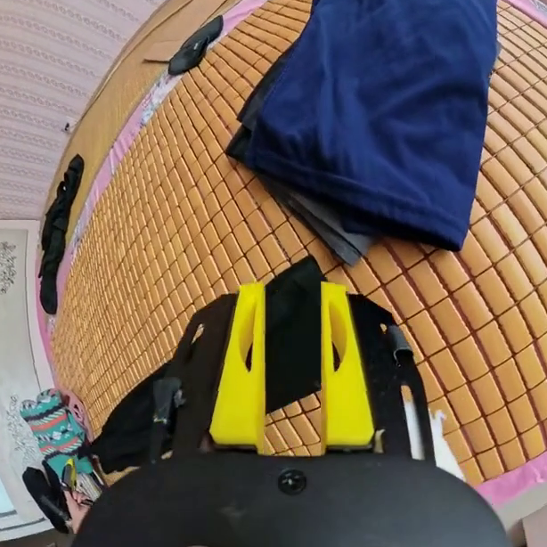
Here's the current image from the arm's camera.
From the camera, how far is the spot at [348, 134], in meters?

0.171 meters.

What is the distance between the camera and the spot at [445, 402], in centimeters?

15.3 centimeters.

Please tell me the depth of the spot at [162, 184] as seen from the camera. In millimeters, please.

378 millimeters.

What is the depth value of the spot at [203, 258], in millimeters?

310 millimeters.

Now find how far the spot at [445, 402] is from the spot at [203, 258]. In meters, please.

0.300 meters.

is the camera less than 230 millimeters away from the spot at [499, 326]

Yes.

